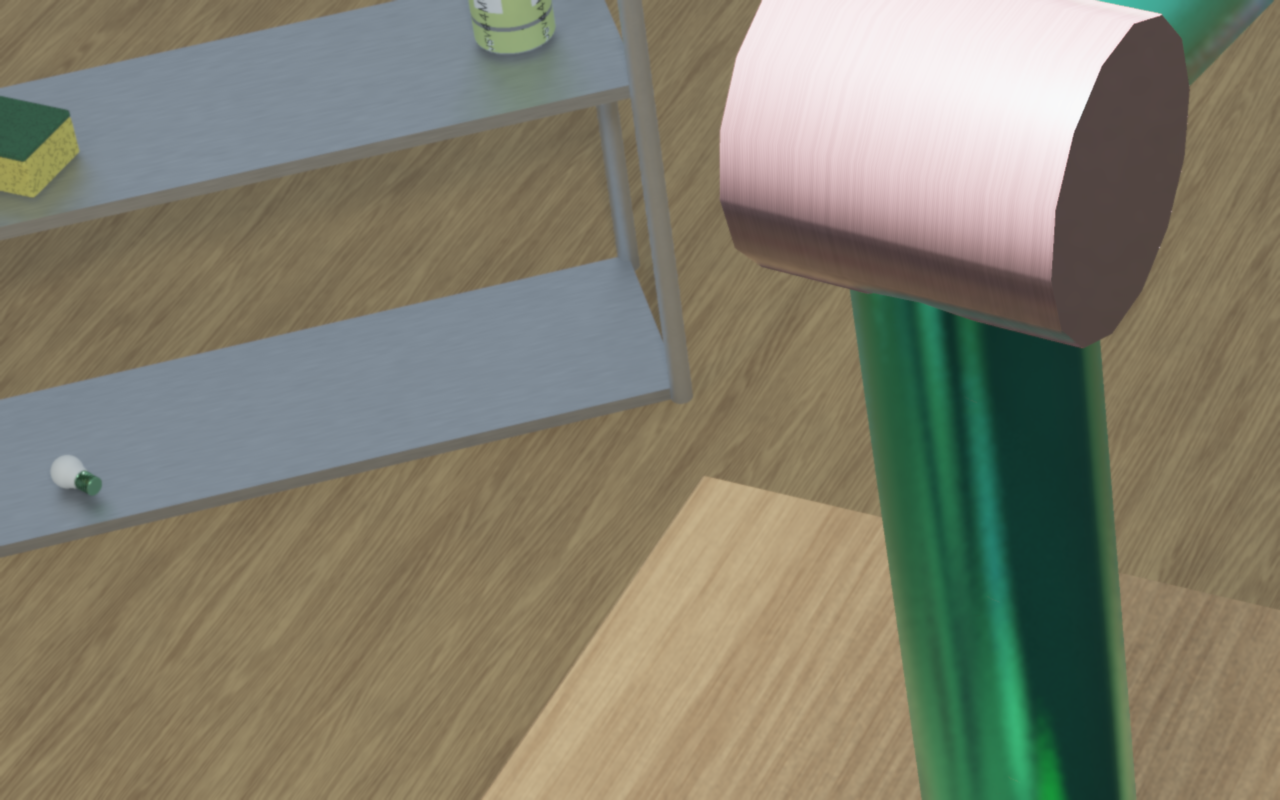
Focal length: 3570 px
- pixel (977,733) depth value: 45.4 in
- farther object (pixel (1015,336) | pixel (873,554)): pixel (873,554)
- camera-nearest of pixel (4,427) and pixel (957,697): pixel (957,697)
- pixel (942,277) depth (from camera): 39.4 in
- pixel (960,618) distance to camera: 44.0 in
